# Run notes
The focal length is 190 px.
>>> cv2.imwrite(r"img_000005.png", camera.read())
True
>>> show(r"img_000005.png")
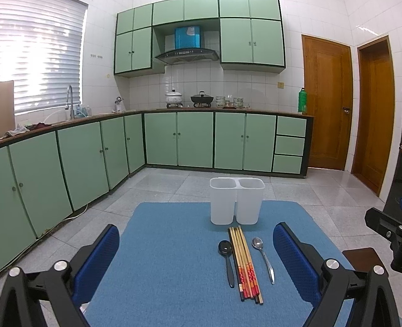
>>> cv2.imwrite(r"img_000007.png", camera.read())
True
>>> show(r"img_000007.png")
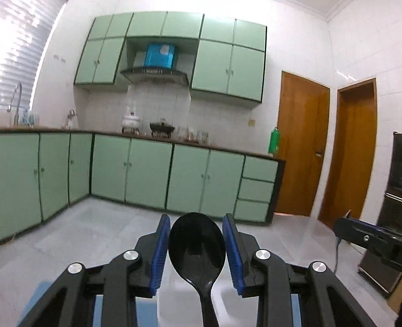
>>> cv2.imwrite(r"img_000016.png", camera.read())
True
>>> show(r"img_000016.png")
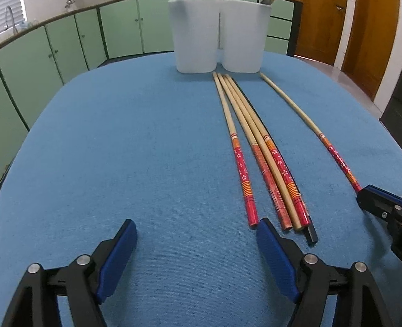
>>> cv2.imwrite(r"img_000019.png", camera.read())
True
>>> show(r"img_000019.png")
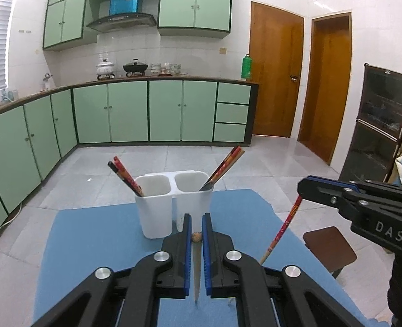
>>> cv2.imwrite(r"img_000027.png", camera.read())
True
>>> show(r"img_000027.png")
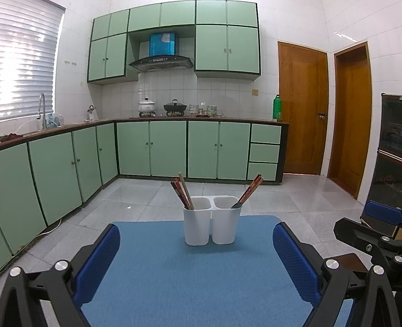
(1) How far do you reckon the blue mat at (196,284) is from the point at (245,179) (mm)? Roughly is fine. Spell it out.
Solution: Two thousand twenty-six millimetres.
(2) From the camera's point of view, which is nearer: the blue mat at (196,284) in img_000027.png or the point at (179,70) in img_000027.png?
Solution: The blue mat at (196,284) in img_000027.png.
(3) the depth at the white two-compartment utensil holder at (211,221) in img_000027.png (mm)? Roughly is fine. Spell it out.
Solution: Four hundred eighty-nine millimetres.
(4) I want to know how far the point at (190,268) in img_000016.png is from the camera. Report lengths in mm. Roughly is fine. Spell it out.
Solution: One hundred two millimetres.
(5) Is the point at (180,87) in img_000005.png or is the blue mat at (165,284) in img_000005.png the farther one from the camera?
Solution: The point at (180,87) in img_000005.png.
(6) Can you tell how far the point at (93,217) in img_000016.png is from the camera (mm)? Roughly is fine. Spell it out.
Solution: One hundred twenty-two millimetres.
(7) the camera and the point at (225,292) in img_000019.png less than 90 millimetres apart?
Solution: Yes.
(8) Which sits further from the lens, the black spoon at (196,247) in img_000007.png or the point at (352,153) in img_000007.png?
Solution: The point at (352,153) in img_000007.png.
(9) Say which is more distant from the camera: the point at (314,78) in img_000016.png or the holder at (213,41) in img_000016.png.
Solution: The point at (314,78) in img_000016.png.
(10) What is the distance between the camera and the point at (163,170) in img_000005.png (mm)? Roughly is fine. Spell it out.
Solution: Two thousand four hundred forty-five millimetres.
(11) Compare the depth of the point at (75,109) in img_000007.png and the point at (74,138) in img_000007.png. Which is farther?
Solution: The point at (75,109) in img_000007.png.
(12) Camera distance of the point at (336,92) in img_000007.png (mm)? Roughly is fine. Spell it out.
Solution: Two thousand two hundred seventy-three millimetres.
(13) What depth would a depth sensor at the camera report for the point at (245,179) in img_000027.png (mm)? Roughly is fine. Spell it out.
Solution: Two thousand three hundred three millimetres.
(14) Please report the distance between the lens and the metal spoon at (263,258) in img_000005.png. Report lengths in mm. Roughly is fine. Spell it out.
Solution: Three hundred ninety-five millimetres.
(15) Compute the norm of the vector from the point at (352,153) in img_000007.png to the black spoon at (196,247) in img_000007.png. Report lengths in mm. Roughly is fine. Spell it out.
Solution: Two thousand nine hundred eighteen millimetres.
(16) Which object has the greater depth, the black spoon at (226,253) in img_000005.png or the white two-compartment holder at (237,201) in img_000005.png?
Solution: The white two-compartment holder.
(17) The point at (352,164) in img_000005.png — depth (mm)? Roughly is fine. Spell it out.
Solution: Two thousand three hundred thirty-seven millimetres.
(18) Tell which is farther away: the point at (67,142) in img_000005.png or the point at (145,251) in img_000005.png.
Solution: The point at (67,142) in img_000005.png.
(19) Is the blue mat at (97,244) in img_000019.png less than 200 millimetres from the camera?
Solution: No.
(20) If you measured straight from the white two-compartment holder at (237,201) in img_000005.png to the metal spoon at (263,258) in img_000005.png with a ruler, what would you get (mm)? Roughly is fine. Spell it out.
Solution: One hundred seventy-seven millimetres.
